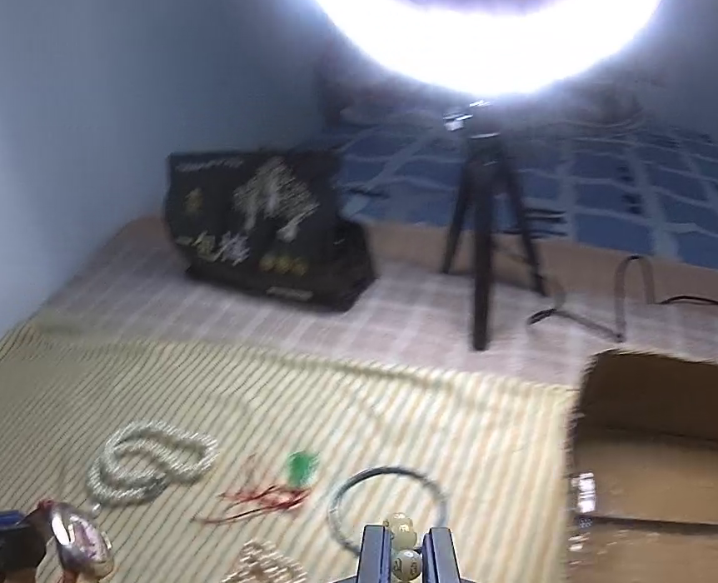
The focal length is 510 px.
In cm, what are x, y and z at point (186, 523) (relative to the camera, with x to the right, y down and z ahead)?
(-11.5, 14.5, 29.5)

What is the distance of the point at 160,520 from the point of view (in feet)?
0.98

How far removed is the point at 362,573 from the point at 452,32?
1.221ft

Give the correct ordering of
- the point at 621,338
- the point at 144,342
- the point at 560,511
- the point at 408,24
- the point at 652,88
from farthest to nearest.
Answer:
the point at 652,88 > the point at 144,342 > the point at 621,338 > the point at 408,24 > the point at 560,511

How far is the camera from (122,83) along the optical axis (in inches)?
26.74

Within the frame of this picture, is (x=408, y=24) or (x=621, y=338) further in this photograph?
(x=621, y=338)

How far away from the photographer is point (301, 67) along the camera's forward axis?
113.1 centimetres

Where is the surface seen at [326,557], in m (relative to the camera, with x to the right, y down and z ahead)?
(-0.021, 0.150, 0.263)

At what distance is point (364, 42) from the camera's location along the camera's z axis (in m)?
0.37

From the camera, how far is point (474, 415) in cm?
34.7

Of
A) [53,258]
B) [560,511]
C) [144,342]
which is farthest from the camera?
[53,258]

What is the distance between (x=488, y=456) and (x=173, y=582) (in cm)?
21.7

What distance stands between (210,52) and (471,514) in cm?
87.9

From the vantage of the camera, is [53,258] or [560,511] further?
[53,258]

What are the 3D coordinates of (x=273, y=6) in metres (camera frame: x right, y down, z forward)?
(-0.190, -0.632, 0.986)

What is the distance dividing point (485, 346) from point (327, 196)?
0.19 meters

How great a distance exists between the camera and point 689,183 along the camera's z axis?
2.733 feet

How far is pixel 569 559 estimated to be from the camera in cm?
23.8

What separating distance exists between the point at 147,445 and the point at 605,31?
0.46 meters

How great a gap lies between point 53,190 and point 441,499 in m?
0.62

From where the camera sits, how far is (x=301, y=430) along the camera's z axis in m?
0.35

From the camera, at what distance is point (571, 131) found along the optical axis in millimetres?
1050

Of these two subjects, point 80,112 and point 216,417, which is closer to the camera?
point 216,417
